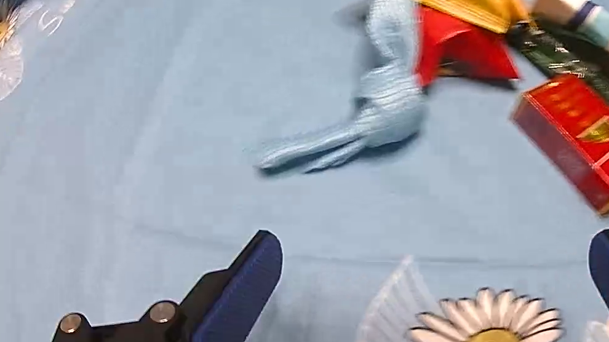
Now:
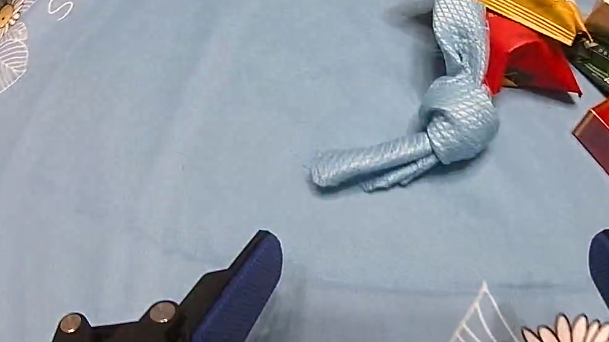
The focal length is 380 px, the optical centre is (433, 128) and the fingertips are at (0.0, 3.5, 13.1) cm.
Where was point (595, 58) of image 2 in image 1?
[541, 46]
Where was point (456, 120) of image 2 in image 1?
[381, 106]
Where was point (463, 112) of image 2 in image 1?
[388, 99]
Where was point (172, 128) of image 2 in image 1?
[143, 127]
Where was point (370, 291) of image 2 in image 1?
[299, 262]
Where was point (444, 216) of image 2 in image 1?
[373, 194]
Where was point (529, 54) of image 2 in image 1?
[466, 44]
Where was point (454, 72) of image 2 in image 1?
[384, 64]
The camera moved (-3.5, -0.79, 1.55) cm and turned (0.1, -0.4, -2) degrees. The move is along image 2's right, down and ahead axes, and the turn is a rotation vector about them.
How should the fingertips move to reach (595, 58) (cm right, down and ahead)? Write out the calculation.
In image 1: (541, 46)
Lens distortion: too large to triangulate
Estimated depth ≈ 26.3 cm
Right of the camera ≈ 12.2 cm
Down from the camera ≈ -5.2 cm
Offset = (right, down, depth) − fingertips = (12.2, -5.2, 26.3) − (0.0, 3.5, 13.1) = (12.2, -8.7, 13.2) cm
If I closed now, would that point be between the fingertips? no
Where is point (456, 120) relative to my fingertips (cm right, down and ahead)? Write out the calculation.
In image 1: (381, 106)
Lens distortion: small
Without the rotation = (381, 106) rotated by (-0.1, 0.4, 2) degrees = (384, 105)
Parallax in x = 384 − 456 = -72 px
Pixels from centre = 384 − 433 = -49 px
Depth = (focal length × move right − pixels from centre × move ahead) / parallax = (380 × (-3.5) − (-49) × 1.55) / (-72) = (-1330 − (-75.95)) / (-72) = -1254.05 / (-72) = 17.4 cm
Right of the camera = (x − centre x) × depth / focal length = (456 − 433) × 17.4 / 380 = 1.1 cm
Down from the camera = (y − centre y) × depth / focal length = (120 − 128) × 17.4 / 380 = -0.4 cm
Offset = (right, down, depth) − fingertips = (1.1, -0.4, 17.4) − (0.0, 3.5, 13.1) = (1.1, -3.9, 4.3) cm
If I closed now, would that point be between the fingertips? no
